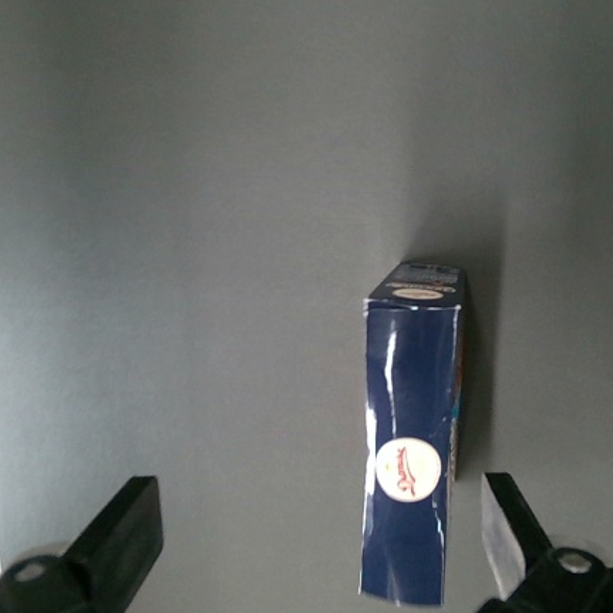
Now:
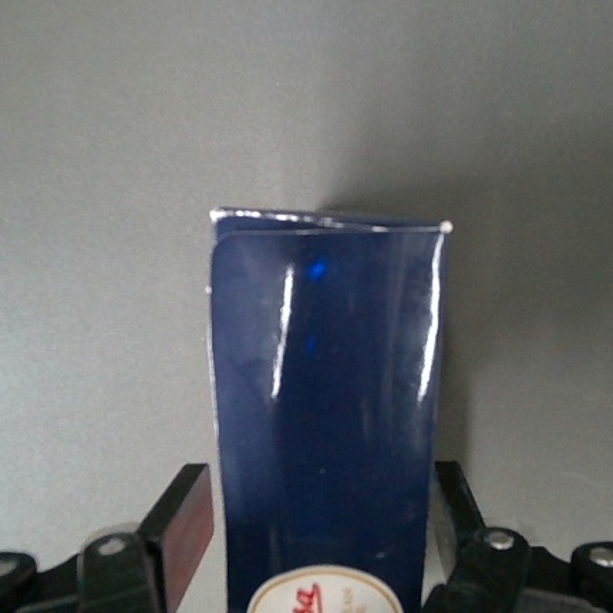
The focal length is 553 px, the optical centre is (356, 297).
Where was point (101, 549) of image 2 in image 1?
on the gripper
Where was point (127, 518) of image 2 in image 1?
[287, 439]
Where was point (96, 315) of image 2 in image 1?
[271, 320]
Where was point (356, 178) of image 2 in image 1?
[425, 242]
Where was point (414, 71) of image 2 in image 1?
[460, 179]
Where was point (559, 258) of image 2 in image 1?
[550, 290]
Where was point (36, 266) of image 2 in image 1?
[238, 291]
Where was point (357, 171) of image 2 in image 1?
[426, 238]
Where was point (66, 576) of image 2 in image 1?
on the gripper
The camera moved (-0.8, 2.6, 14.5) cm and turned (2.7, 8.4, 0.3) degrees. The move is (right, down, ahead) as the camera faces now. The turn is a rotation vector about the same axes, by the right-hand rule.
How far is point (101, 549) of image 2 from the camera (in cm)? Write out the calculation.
In image 1: it moves with the camera, so can't triangulate
Depth by eye ≈ 11.0 cm
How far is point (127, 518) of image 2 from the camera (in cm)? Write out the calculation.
In image 1: (287, 439)
Lens distortion: small
With the camera's turn undone = (287, 439) rotated by (-2.7, -8.4, -0.3) degrees = (202, 473)
Shift in x = 202 - 127 = 75 px
Pixels from centre = 202 - 356 = -154 px
Depth = (focal length * move right - pixels from centre * move ahead) / shift = (553 * (-0.8) - (-154) * 14.5) / 75 = (-442.4 - (-2233)) / 75 = 1790.6 / 75 = 23.9 cm
